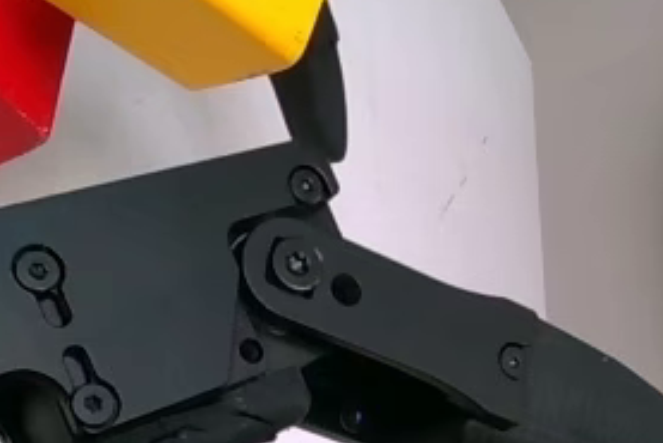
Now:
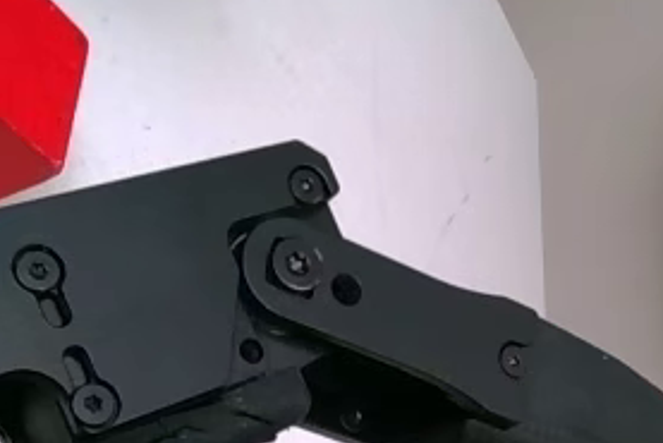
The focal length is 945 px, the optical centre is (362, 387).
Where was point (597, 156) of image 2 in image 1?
[592, 140]
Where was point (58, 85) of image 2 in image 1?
[43, 47]
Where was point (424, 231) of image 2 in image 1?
[423, 213]
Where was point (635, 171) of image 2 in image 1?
[631, 154]
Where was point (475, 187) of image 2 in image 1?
[472, 170]
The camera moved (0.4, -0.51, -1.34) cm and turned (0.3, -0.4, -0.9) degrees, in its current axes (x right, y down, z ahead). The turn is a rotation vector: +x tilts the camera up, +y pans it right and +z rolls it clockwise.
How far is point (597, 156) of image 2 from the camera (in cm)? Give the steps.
In image 1: (592, 140)
Lens distortion: small
Corrected for the turn = (592, 140) rotated by (-0.3, 0.4, 0.9) degrees = (603, 149)
Shift in y = 149 − 156 = -7 px, too small to triangulate
Estimated depth ≈ 110.6 cm
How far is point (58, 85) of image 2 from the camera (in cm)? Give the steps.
In image 1: (43, 47)
Lens distortion: small
Corrected for the turn = (43, 47) rotated by (-0.3, 0.4, 0.9) degrees = (56, 48)
Shift in y = 48 − 85 = -37 px
Pixels from centre = 48 − 387 = -339 px
Depth = (focal length × move down − pixels from centre × move ahead) / shift = (945 × (-0.51) − (-339) × (-1.34)) / (-37) = (-481.95 − 454.26) / (-37) = -936.21 / (-37) = 25.3 cm
